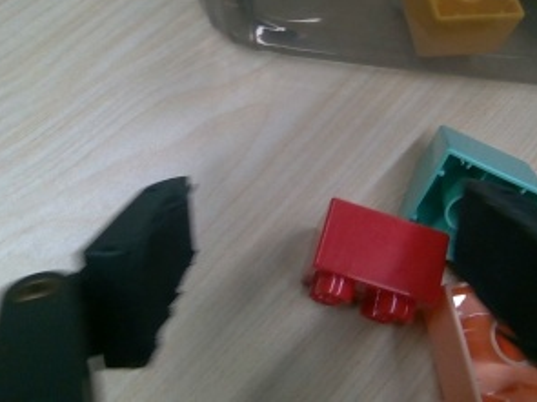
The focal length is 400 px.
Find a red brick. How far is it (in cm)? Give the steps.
Location: (377, 255)
Opposite edges: (318, 247), (439, 285)
Size in pixels = √((439 − 318)² + (285 − 247)²) = 127 px
Physical size ≈ 3.1 cm
Distance from the camera = focal length × physical size ÷ size in pixels = 400 × 3.1 ÷ 127 = 9.8 cm
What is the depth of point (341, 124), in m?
0.146
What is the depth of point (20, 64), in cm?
14.7
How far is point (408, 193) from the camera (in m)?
0.132
